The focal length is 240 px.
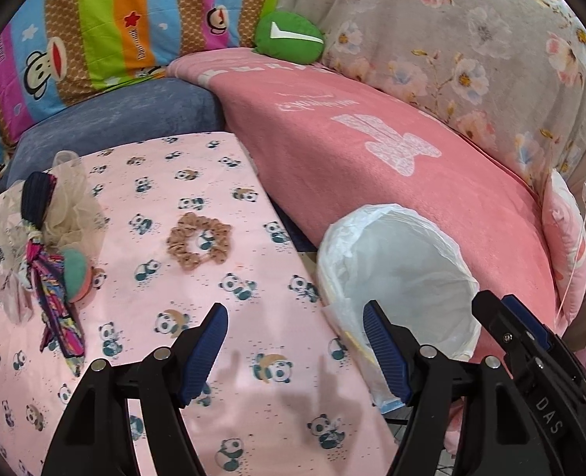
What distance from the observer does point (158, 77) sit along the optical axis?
0.734 m

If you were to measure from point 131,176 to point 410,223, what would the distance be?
1.450 ft

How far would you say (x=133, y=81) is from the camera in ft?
2.156

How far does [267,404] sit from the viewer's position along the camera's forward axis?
169mm

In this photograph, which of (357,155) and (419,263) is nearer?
(419,263)

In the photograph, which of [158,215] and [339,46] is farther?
[339,46]

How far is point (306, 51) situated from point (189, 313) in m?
1.222

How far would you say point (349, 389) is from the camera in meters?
0.188

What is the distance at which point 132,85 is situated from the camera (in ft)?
2.162

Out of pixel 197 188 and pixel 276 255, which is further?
pixel 197 188

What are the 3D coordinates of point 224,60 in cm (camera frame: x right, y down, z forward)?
(-27.1, -69.8, 73.0)

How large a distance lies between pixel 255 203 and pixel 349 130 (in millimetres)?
258

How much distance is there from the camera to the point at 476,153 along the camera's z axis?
627mm

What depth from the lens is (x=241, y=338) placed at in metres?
0.204

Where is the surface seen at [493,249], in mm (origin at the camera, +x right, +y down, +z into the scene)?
(357, 20, 317)

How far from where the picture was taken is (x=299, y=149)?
46.7cm

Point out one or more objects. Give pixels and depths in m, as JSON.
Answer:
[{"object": "tan scrunchie", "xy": [198, 241], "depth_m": 0.264}, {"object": "pink panda-print cloth", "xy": [145, 190], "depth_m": 0.298}, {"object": "white bag", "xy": [430, 237], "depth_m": 0.332}]

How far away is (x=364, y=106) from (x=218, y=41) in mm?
761
